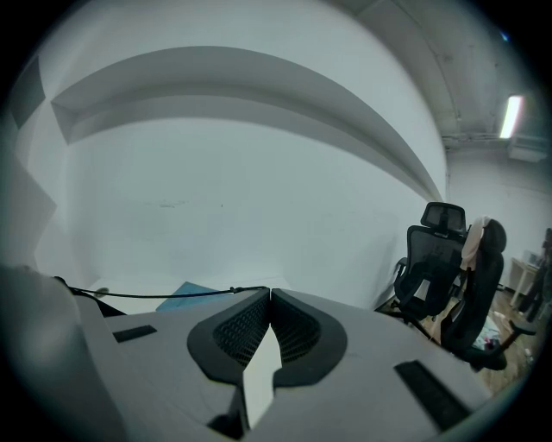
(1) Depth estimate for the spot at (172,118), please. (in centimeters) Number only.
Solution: 24.0
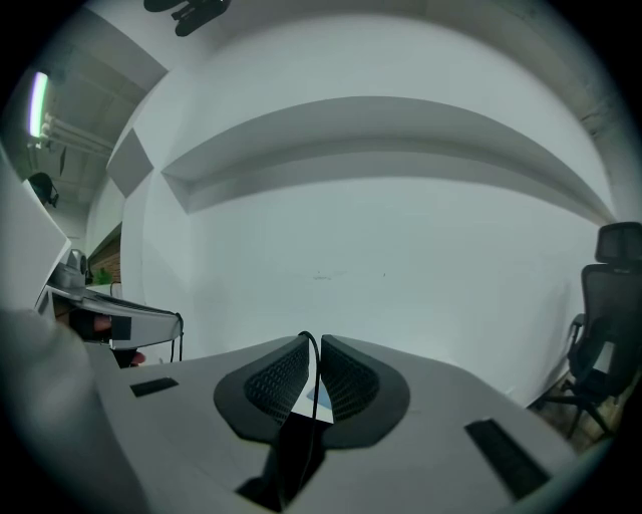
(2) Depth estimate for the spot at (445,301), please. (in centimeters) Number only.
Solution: 33.3
